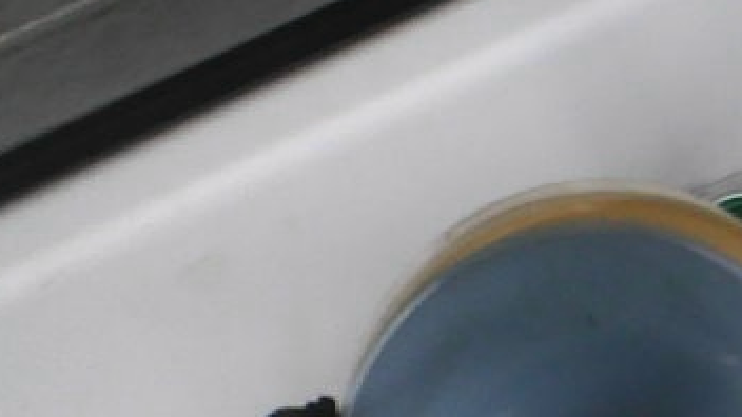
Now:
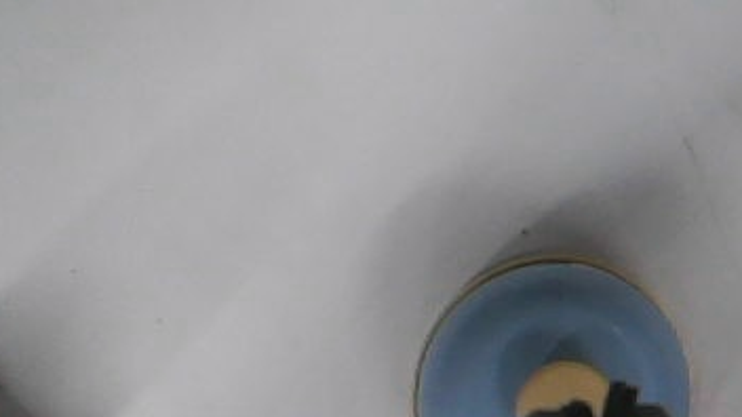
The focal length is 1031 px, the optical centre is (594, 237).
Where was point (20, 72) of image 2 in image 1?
out of view
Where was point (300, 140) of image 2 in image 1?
out of view
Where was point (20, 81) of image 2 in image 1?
out of view
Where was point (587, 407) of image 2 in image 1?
on the gripper
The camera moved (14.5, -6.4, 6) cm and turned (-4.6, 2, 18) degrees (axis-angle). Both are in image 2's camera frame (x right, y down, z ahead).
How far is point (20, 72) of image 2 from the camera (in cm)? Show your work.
Match in image 1: out of view, so can't triangulate
Estimated depth ≈ 22.9 cm
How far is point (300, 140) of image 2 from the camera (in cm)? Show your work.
Match in image 1: out of view, so can't triangulate
Estimated depth ≈ 23.2 cm
